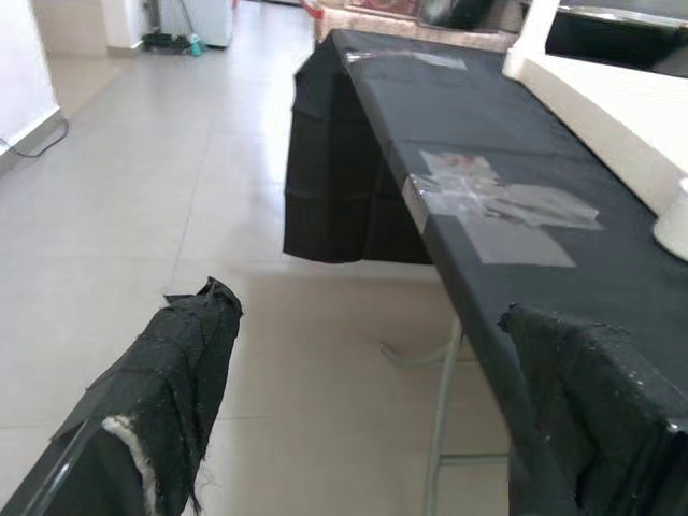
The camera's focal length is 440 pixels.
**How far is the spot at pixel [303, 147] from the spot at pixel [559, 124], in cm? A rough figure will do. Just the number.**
53

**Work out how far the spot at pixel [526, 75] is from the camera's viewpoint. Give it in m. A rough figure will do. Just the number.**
0.62

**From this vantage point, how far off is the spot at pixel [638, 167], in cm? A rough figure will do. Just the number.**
38

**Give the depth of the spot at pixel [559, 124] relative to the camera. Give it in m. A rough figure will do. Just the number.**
0.51

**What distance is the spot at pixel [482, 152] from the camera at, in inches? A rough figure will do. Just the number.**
16

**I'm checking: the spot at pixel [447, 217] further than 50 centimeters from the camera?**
nope

